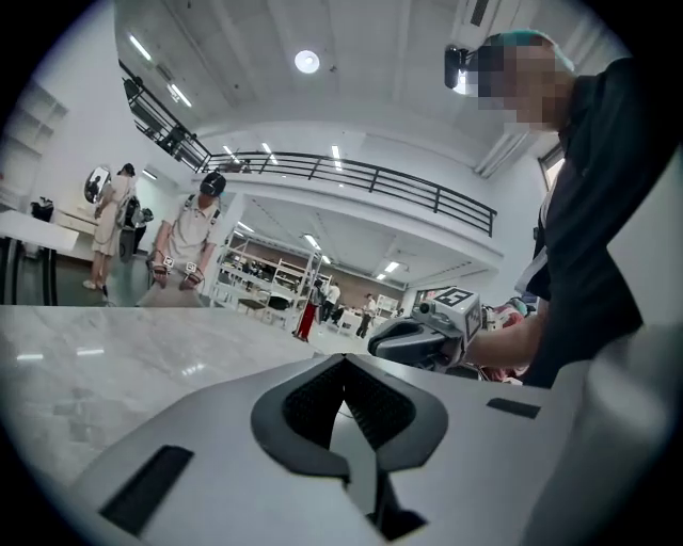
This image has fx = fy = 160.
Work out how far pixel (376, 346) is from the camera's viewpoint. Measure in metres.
About 0.205 m.
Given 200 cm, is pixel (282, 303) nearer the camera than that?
No
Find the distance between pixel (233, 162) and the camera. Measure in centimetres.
I'd say 354.7 cm.
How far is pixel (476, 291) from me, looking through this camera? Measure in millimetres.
Somewhere near 2765 mm.
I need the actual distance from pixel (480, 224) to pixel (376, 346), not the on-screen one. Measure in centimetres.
I get 377.9 cm.
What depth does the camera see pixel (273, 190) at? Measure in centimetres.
About 281.4 cm.
